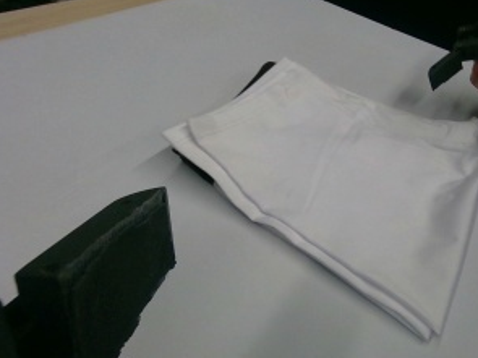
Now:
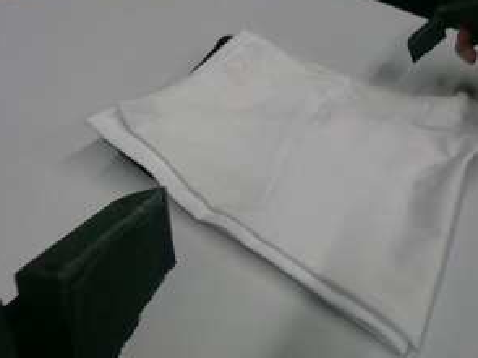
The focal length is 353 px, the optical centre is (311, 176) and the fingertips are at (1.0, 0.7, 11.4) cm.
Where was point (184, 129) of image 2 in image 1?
[237, 143]
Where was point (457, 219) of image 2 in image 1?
[472, 230]
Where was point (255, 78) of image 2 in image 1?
[295, 101]
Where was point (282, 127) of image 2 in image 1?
[319, 144]
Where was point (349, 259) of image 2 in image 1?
[379, 259]
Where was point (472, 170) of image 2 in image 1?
out of view
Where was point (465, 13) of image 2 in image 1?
out of view
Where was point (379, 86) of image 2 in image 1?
[402, 110]
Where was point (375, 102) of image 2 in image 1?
[398, 125]
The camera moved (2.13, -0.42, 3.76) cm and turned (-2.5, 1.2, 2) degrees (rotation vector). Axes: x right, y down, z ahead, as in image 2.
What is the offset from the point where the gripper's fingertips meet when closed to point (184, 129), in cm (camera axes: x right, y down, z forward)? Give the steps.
Same point in image 1: (237, 143)
Lens distortion: small
Corrected for the turn = (237, 143) rotated by (2.5, -1.2, -2) degrees = (227, 130)
Parallax in x = 227 - 184 = 43 px
Pixels from centre = 227 - 311 = -84 px
Depth = (focal length * move right - pixels from centre * move ahead) / parallax = (353 * 2.13 - (-84) * 3.76) / 43 = (751.89 - (-315.84)) / 43 = 1067.73 / 43 = 24.8 cm
Right of the camera = (x - centre x) * depth / focal length = (184 - 311) * 24.8 / 353 = -8.9 cm
Down from the camera = (y - centre y) * depth / focal length = (129 - 176) * 24.8 / 353 = -3.3 cm
From the fingertips = (right, down, depth) - fingertips = (-8.9, -3.3, 24.8) - (1.0, 0.7, 11.4) = (-9.9, -4.0, 13.4) cm
Between the fingers? no
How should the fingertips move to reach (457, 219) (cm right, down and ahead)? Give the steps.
Same point in image 1: (472, 230)
Lens distortion: small
Corrected for the turn = (472, 230) rotated by (2.5, -1.2, -2) degrees = (464, 208)
Parallax in y = 208 - 219 = -11 px
Pixels from centre = 208 - 176 = 32 px
Depth = (focal length * move down - pixels from centre * move ahead) / parallax = (353 * (-0.42) - 32 * 3.76) / (-11) = (-148.26 - 120.32) / (-11) = -268.58 / (-11) = 24.4 cm
Right of the camera = (x - centre x) * depth / focal length = (457 - 311) * 24.4 / 353 = 10.1 cm
Down from the camera = (y - centre y) * depth / focal length = (219 - 176) * 24.4 / 353 = 3.0 cm
From the fingertips = (right, down, depth) - fingertips = (10.1, 3.0, 24.4) - (1.0, 0.7, 11.4) = (9.1, 2.3, 13.0) cm
Between the fingers? no
